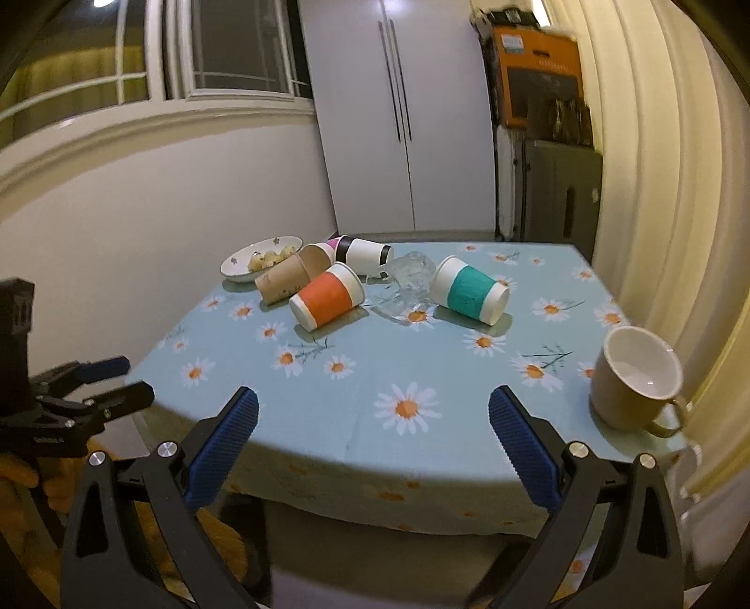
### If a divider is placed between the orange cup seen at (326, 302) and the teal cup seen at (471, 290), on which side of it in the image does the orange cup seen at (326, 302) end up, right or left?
left

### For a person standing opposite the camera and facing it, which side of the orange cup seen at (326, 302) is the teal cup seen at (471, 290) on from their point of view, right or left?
left

